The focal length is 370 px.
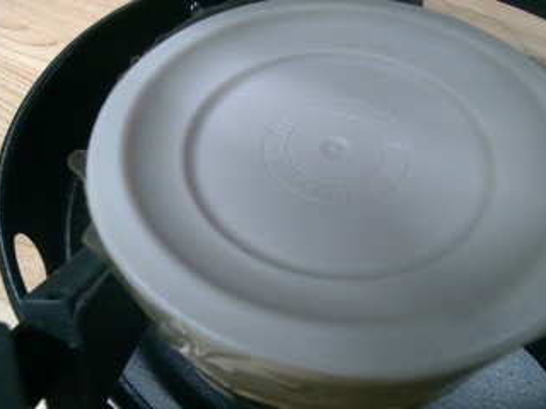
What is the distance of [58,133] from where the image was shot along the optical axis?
0.155 meters

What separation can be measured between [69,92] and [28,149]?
0.037m

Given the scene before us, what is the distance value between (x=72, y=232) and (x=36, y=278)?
21mm

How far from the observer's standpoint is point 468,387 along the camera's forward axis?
11.6 centimetres

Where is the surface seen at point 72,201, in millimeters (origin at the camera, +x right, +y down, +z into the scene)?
(-85, -1, 160)

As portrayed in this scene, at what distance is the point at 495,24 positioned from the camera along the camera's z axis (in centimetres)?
23.6

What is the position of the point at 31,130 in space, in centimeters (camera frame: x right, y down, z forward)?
(-8.8, -2.7, 13.7)

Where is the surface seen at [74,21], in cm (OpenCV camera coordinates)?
(-13.6, -12.6, 25.7)

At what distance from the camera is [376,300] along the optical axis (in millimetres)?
58

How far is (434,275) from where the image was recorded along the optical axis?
61mm

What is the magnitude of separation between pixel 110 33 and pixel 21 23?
5.27 inches

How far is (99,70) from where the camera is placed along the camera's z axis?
0.575ft

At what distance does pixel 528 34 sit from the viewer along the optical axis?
229mm

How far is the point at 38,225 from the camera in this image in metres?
0.135

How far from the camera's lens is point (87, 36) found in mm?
164
